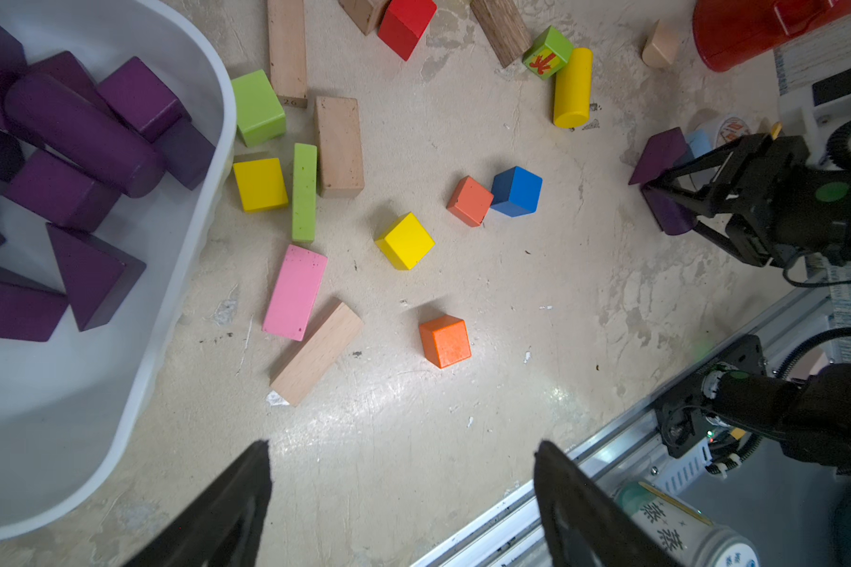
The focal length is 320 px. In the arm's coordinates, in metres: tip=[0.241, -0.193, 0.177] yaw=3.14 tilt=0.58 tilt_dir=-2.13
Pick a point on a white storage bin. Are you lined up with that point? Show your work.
White storage bin: at (39, 417)
Going straight down, the gripper lands at: (339, 352)
Error right in the picture ~ -0.177 m
Error up in the picture ~ -0.027 m
Picture right, in the arm's axes = (cos(yaw), sin(yaw)) = (cos(3.14), sin(3.14)) = (-1.000, 0.002)
Picture up, in the arm's axes = (-sin(yaw), cos(yaw)) = (-0.002, -1.000)
Move = error right * picture right + error up * picture up = -0.177 * (-1.000, 0.002) + (-0.027) * (-0.002, -1.000) = (0.177, 0.027) m
Goal = tip + move = (0.241, -0.193) + (0.177, 0.027) = (0.418, -0.166) m
Length of the move = sqrt(0.177**2 + 0.027**2) = 0.179 m
Lined up (within 0.02 m)? 0.179 >= 0.02, so no
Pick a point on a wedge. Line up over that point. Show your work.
Wedge: at (658, 155)
Going straight down, the gripper lands at: (339, 352)
Error right in the picture ~ 0.323 m
Error up in the picture ~ 0.168 m
Picture right, in the arm's axes = (cos(yaw), sin(yaw)) = (cos(3.14), sin(3.14)) = (-1.000, 0.002)
Picture up, in the arm's axes = (-sin(yaw), cos(yaw)) = (-0.002, -1.000)
Move = error right * picture right + error up * picture up = 0.323 * (-1.000, 0.002) + 0.168 * (-0.002, -1.000) = (-0.323, -0.167) m
Goal = tip + move = (0.241, -0.193) + (-0.323, -0.167) = (-0.082, -0.360) m
Length of the move = sqrt((-0.323)**2 + (-0.167)**2) = 0.364 m
Lined up before the move (within 0.02 m)? 0.364 >= 0.02, so no
